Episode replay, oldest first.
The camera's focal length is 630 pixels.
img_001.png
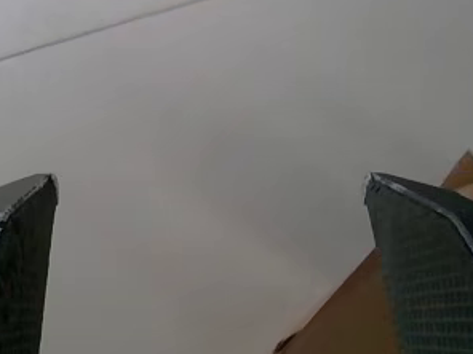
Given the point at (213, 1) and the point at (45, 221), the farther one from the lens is the point at (213, 1).
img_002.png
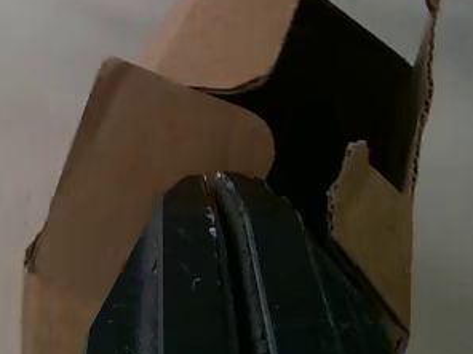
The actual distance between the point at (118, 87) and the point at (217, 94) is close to 17mm.
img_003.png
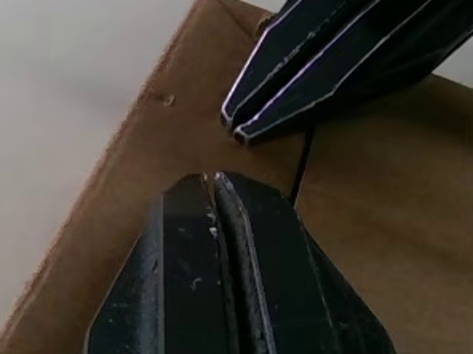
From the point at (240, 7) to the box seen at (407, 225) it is 57mm.
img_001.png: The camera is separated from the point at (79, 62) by 307mm.
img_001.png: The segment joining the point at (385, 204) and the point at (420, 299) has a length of 18mm.
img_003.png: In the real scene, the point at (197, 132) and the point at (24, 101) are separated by 88mm, point to point.
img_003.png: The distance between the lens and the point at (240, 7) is 136mm.
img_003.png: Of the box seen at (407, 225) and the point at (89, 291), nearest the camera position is the point at (89, 291).
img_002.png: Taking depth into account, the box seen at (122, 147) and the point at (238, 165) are 19mm apart.
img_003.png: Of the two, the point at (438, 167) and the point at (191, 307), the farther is the point at (438, 167).
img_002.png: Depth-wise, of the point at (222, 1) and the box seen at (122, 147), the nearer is the box seen at (122, 147).
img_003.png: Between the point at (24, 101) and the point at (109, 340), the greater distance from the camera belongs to the point at (24, 101).
